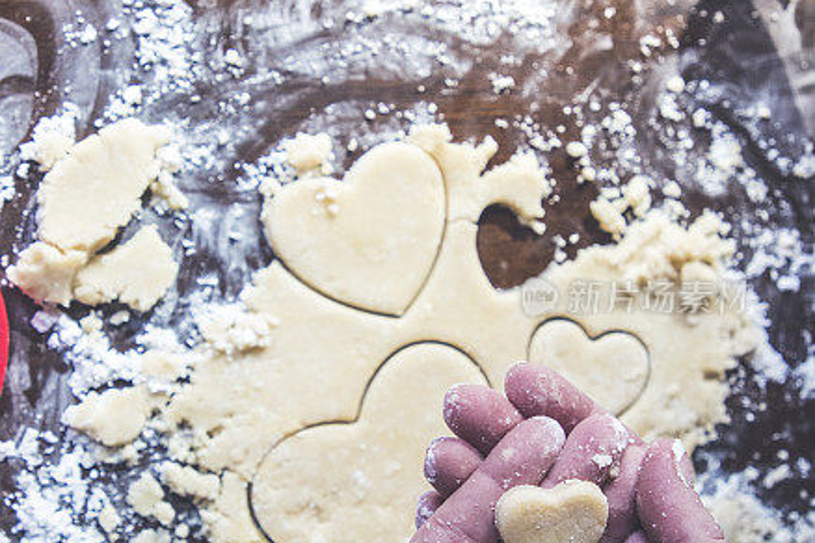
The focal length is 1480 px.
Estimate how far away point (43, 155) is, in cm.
54.3
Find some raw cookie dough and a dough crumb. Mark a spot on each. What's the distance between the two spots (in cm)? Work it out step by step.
Raw cookie dough: pixel (348, 344), depth ≈ 54.9 cm
Dough crumb: pixel (101, 185), depth ≈ 54.5 cm
Offset in the image plane ≈ 10.8 cm
Depth offset = 54.9 − 54.5 = 0.4 cm
Total distance = √(offset in the image plane² + depth offset²) = √(10.8² + 0.4²) = 10.8 cm
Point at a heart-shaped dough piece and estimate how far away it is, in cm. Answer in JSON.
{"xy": [360, 469], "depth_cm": 54.6}
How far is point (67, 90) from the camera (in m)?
0.549
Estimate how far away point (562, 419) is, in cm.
51.1
